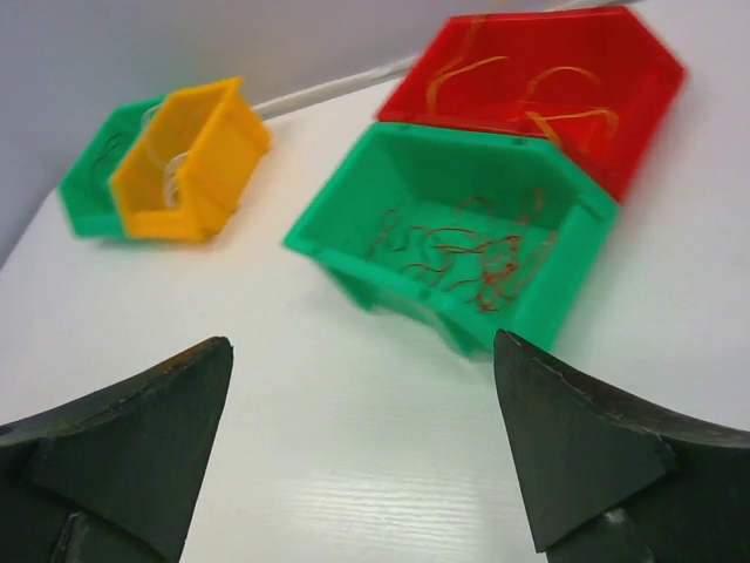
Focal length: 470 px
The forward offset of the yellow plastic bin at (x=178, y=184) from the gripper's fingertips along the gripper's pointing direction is 28.5 cm.
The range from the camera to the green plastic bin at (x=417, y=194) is 38.5 cm.
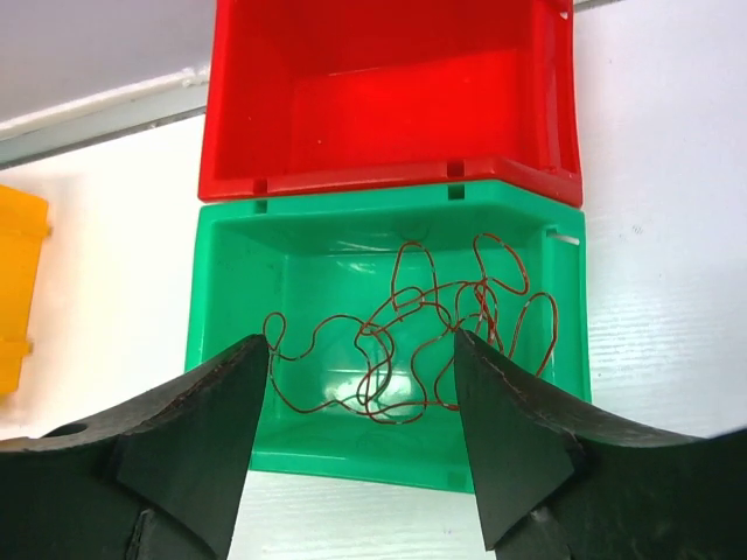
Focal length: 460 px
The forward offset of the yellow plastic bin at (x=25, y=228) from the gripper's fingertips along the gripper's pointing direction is 16.3 cm.
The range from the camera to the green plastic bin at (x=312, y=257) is 28.3 cm.
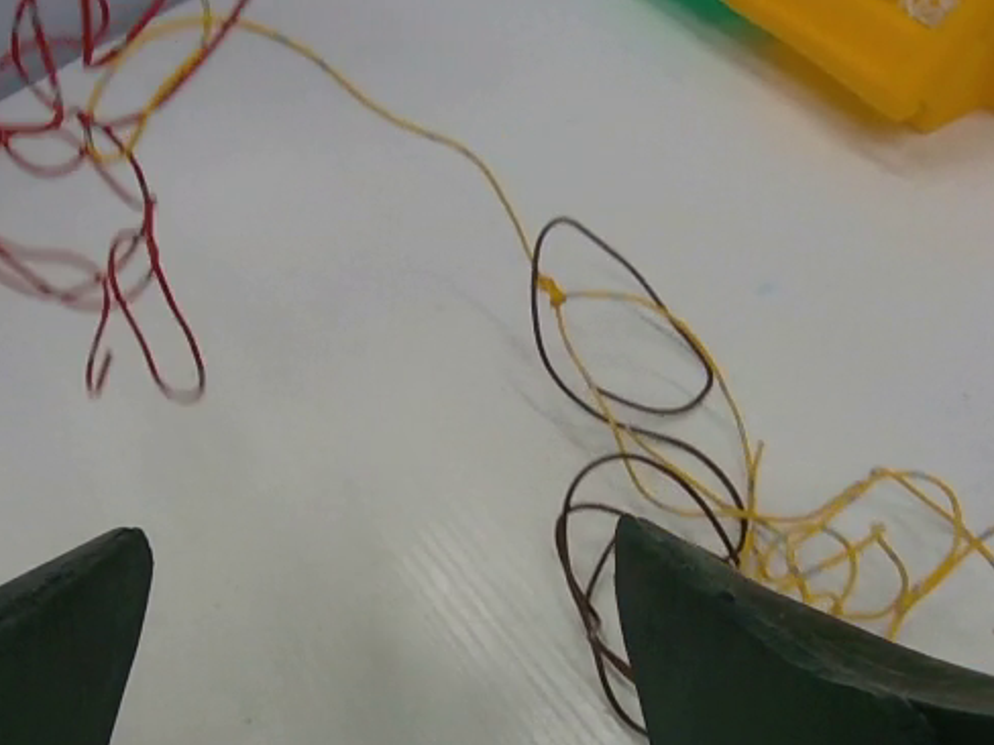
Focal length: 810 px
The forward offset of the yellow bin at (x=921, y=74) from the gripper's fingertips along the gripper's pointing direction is 20.7 cm.
